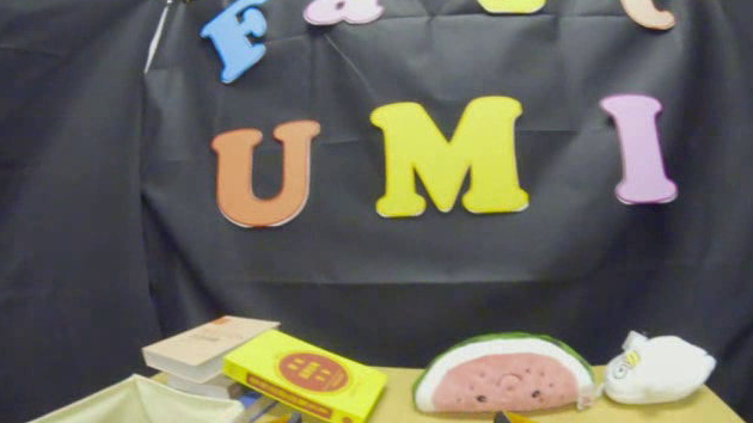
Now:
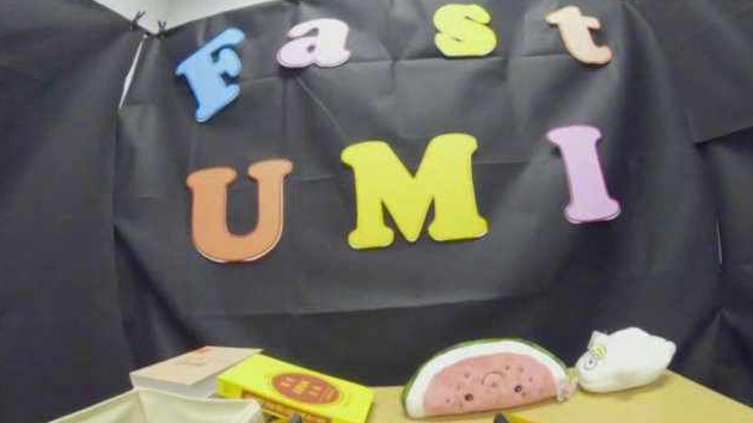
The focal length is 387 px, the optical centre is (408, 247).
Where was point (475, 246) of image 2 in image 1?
[514, 221]
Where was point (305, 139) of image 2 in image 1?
[334, 99]
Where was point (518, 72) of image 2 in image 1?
[569, 32]
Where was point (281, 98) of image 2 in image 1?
[309, 57]
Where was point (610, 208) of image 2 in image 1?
[665, 190]
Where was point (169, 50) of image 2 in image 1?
[194, 13]
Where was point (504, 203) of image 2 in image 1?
[549, 175]
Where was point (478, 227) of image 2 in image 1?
[518, 200]
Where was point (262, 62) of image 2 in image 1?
[289, 21]
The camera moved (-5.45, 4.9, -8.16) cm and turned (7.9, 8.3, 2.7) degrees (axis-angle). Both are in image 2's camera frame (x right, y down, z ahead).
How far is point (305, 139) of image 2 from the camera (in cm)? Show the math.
In image 1: (334, 99)
Lens distortion: too large to triangulate
Depth by eye ≈ 101.6 cm
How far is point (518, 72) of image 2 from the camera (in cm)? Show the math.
In image 1: (569, 32)
Lens distortion: too large to triangulate
Depth by eye ≈ 99.6 cm
